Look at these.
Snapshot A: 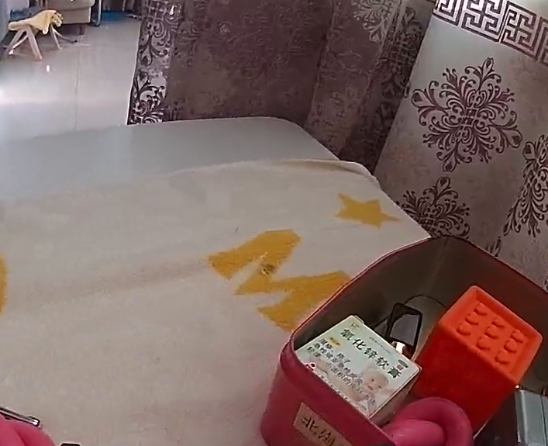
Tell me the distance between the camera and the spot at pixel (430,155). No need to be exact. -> Approximately 533mm.
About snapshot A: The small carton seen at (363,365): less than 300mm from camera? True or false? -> True.
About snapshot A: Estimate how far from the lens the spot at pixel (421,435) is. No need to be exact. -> Approximately 204mm.
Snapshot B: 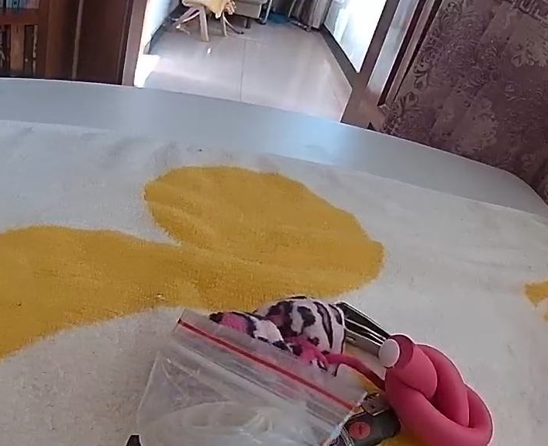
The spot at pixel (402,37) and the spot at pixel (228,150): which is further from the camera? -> The spot at pixel (402,37).
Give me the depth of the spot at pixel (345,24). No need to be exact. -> Approximately 3693mm.
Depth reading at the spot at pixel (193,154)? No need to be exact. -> Approximately 370mm.
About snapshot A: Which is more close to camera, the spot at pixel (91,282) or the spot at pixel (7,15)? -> The spot at pixel (91,282).
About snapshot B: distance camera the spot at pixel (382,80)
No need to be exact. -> Approximately 1305mm.
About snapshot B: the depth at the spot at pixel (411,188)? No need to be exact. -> Approximately 436mm.
